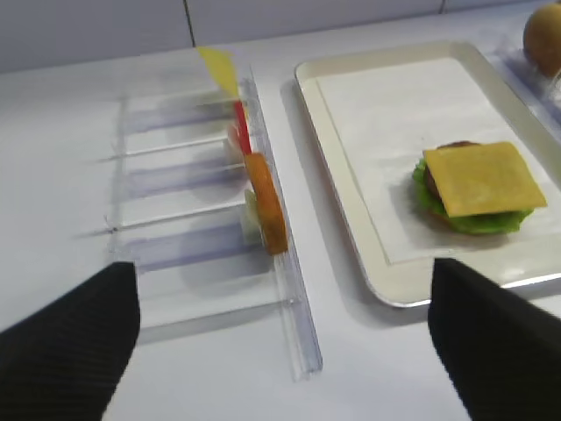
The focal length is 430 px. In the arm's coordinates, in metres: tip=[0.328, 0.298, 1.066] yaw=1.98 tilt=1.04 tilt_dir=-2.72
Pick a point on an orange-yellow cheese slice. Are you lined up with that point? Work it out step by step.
Orange-yellow cheese slice: at (483, 178)
Where the gripper would land if it went straight down: below the picture
Offset right in the picture ≈ 0.192 m
Offset up in the picture ≈ 0.210 m
Picture right, in the arm's axes = (cos(yaw), sin(yaw)) = (cos(1.98), sin(1.98)) = (-0.398, 0.917)
Picture up, in the arm's axes = (-sin(yaw), cos(yaw)) = (-0.917, -0.398)
Move = offset right × picture right + offset up × picture up = 0.192 × (-0.398, 0.917) + 0.210 × (-0.917, -0.398) = (-0.269, 0.092) m
Goal = tip + move = (0.328, 0.298) + (-0.269, 0.092) = (0.059, 0.390) m
Length of the move = √((-0.269)² + 0.092²) = 0.284 m
Lined up (within 0.02 m)? 0.284 ≥ 0.02, so no
